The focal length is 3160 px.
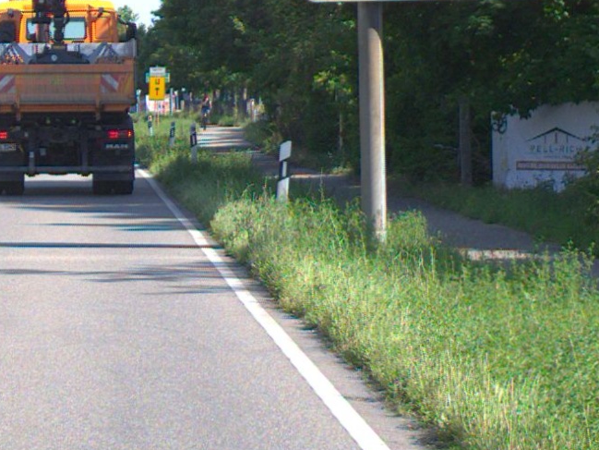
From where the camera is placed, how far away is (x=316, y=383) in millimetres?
16925

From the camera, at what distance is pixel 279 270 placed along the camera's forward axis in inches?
1072

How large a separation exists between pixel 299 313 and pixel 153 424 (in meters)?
7.70

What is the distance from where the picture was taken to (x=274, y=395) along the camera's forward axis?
1609 centimetres

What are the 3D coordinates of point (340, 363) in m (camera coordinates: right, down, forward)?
(0.23, 0.79, 18.19)

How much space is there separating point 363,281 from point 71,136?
28744 millimetres

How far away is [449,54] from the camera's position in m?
50.7

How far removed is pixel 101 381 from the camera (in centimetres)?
1689

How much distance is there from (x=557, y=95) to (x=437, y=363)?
33.0m

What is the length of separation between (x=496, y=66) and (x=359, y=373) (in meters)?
33.7

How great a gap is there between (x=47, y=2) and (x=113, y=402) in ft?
130

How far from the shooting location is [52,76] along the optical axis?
4939 cm

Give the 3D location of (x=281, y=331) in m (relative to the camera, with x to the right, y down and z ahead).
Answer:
(-0.12, 0.68, 20.38)

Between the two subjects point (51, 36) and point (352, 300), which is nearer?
point (352, 300)

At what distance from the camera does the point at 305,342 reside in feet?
63.9

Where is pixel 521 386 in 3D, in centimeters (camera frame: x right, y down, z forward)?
(100, 73, 1446)

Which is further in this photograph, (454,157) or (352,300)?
(454,157)

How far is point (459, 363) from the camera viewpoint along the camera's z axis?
609 inches

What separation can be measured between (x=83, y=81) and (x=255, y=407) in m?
34.4

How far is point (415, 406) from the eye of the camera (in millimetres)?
15482
